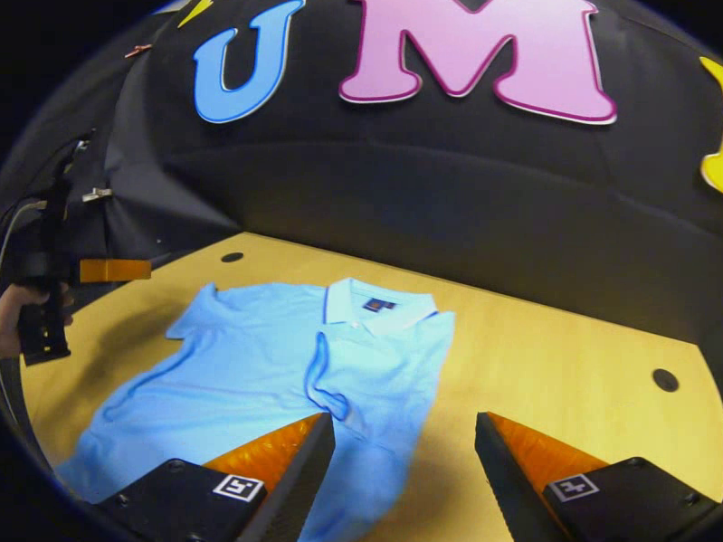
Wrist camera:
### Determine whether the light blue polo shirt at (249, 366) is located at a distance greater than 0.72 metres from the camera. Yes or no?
No.

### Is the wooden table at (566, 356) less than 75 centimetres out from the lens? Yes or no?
Yes.

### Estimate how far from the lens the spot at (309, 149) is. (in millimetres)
443 millimetres.

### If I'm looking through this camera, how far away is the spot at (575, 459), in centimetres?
6.5 centimetres.

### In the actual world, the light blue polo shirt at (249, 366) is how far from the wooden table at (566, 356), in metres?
0.408 metres.

